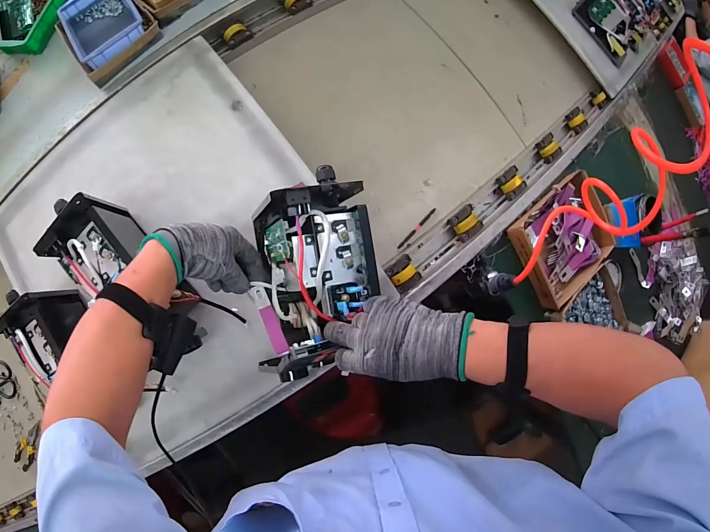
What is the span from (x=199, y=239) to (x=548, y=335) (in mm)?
363

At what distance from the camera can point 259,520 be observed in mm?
290

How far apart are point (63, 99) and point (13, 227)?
0.282 metres

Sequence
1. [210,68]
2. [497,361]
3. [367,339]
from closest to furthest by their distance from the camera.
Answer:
[497,361] → [367,339] → [210,68]

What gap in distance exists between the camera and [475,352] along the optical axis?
1.102ft

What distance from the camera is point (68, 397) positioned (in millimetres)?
213

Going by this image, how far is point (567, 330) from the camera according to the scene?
27.6cm

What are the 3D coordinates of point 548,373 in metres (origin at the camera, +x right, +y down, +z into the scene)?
(0.177, 0.096, 0.286)

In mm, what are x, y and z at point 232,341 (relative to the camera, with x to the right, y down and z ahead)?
(-192, 122, 548)

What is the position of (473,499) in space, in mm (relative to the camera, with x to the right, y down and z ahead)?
(121, 216, 278)

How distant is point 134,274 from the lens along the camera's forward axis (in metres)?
0.306

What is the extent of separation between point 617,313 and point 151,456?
3.138 feet

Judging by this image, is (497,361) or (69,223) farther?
(69,223)

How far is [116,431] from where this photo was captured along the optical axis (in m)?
0.238

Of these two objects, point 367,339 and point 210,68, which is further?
point 210,68

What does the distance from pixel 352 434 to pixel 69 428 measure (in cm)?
73.3

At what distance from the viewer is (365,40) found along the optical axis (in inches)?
26.54

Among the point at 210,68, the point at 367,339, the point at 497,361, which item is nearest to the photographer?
the point at 497,361

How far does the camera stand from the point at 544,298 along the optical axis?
604mm

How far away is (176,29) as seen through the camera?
1.708 feet

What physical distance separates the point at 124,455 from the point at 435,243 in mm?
571

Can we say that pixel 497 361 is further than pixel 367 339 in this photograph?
No

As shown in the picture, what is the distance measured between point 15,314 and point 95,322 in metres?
0.304
